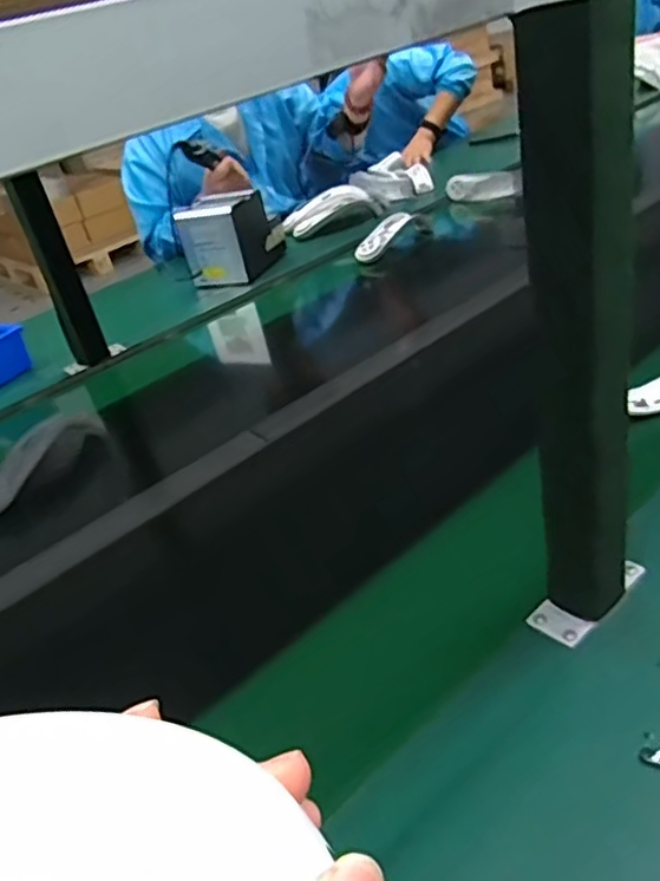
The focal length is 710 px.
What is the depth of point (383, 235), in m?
1.37
